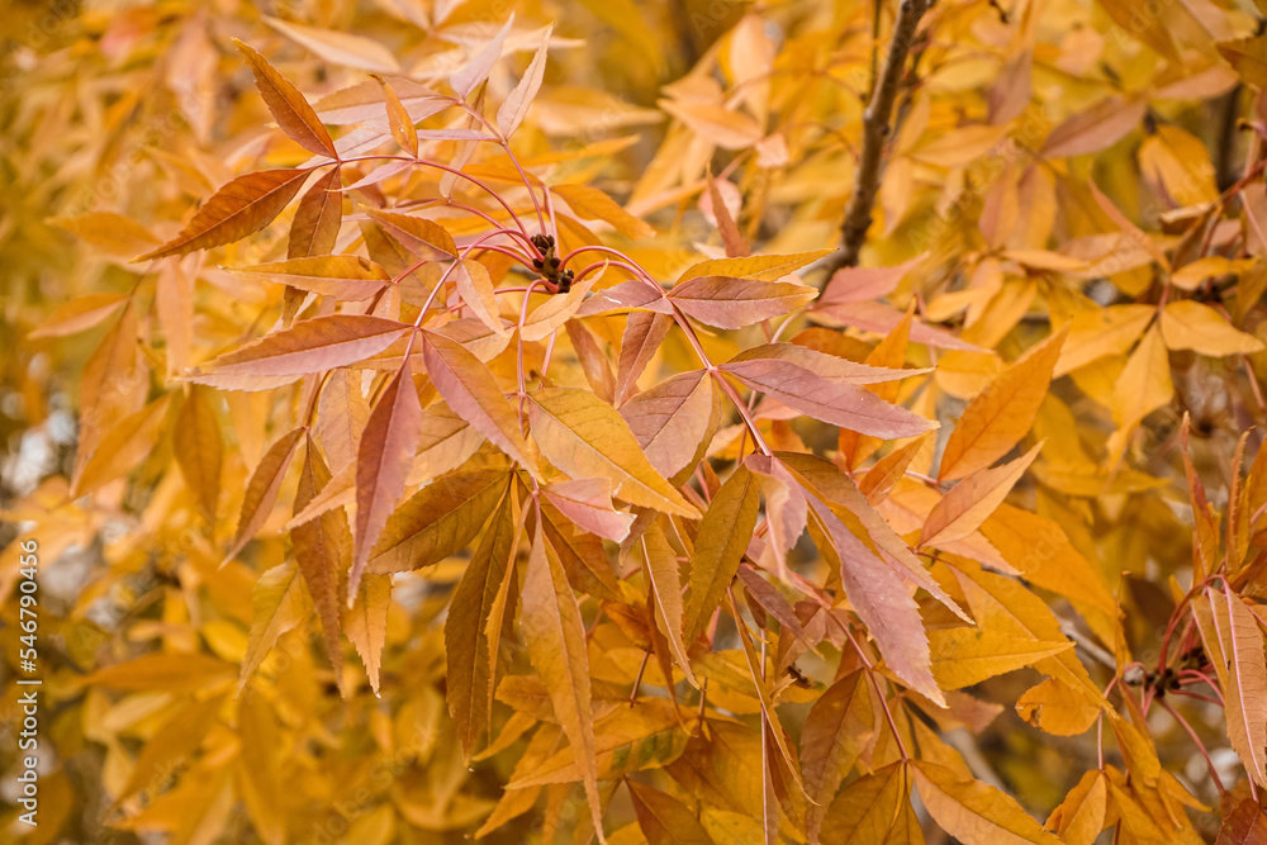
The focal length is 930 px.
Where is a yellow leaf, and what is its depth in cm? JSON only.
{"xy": [599, 447], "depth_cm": 25.9}
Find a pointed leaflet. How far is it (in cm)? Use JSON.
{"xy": [473, 626], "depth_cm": 28.7}
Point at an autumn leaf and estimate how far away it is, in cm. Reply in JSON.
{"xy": [299, 352], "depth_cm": 26.0}
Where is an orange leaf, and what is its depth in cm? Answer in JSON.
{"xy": [235, 212], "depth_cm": 30.1}
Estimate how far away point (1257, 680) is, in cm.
29.1
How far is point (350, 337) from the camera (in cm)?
26.8
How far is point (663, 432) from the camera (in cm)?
27.5
